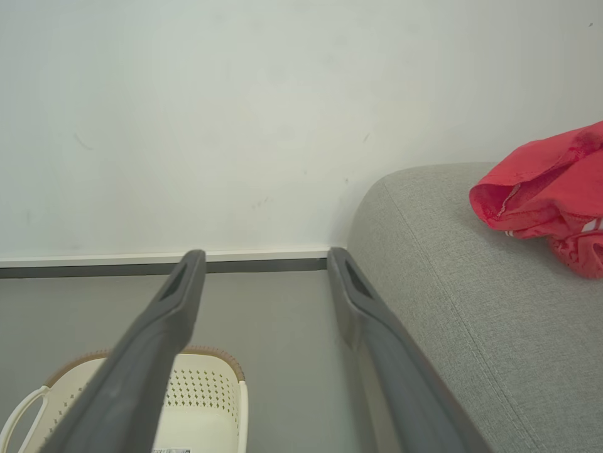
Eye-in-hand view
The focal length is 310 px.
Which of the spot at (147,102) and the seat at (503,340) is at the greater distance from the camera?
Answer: spot at (147,102)
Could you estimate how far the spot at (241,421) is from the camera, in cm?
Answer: 34.7
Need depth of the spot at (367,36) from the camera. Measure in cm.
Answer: 51.7
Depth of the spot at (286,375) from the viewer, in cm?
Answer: 55.3
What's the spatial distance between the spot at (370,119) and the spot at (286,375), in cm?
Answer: 49.8
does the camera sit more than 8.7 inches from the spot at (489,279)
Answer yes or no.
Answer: yes
